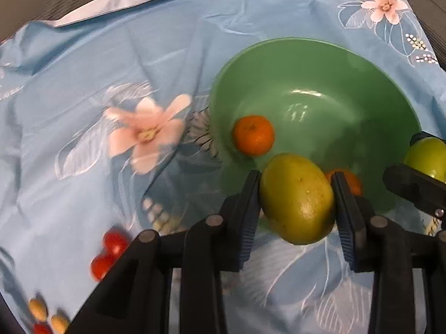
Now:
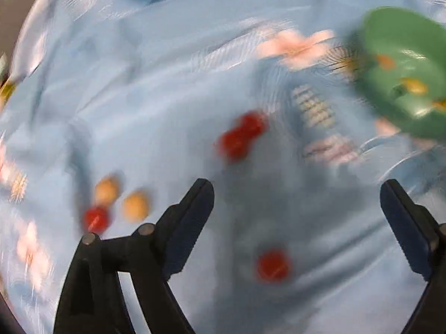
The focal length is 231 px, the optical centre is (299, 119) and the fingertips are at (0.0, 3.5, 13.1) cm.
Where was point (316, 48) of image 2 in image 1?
[169, 127]
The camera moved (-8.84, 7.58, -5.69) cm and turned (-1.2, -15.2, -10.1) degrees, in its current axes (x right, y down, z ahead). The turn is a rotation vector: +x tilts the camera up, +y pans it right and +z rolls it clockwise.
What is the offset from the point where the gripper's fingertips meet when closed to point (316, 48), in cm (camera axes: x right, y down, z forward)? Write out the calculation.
Same point in image 1: (169, 127)
Lens distortion: too large to triangulate
Estimated depth ≈ 28.3 cm
Right of the camera ≈ 2.1 cm
Down from the camera ≈ -9.1 cm
From the fingertips = (right, down, depth) - fingertips = (2.1, -9.1, 28.3) - (0.0, 3.5, 13.1) = (2.1, -12.6, 15.2) cm
Between the fingers? no
